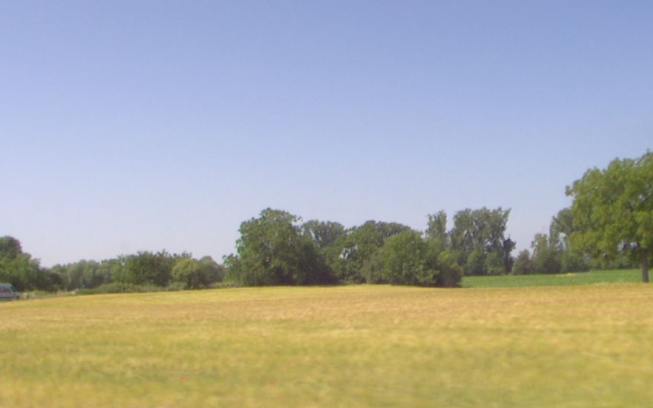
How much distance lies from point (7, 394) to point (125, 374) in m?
3.82

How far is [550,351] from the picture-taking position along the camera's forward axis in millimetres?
14258

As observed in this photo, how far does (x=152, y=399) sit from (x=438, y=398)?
376 cm

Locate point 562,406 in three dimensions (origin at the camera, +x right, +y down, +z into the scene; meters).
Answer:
(2.78, 2.28, 8.84)

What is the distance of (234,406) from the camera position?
29.8 ft

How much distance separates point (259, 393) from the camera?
10639mm

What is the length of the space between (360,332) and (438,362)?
7710mm

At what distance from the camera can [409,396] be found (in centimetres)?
1053

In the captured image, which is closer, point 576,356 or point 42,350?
point 576,356

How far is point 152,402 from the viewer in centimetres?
968

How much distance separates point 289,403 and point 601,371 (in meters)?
5.42

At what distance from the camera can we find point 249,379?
41.2 ft

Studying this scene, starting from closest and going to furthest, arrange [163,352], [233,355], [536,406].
[536,406], [233,355], [163,352]

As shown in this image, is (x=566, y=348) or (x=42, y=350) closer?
(x=566, y=348)

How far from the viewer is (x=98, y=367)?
15791 mm

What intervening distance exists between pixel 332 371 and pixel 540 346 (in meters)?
4.59

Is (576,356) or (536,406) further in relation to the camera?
(576,356)

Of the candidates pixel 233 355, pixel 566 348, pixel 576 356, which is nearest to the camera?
pixel 576 356

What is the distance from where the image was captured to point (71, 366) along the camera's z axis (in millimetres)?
15939

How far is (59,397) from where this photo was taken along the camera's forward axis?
10.6m

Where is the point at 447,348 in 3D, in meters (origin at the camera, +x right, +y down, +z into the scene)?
(2.50, 2.86, 15.72)

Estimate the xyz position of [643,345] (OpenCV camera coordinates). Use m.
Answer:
(6.38, 2.71, 15.08)

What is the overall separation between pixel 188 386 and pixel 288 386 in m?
1.76
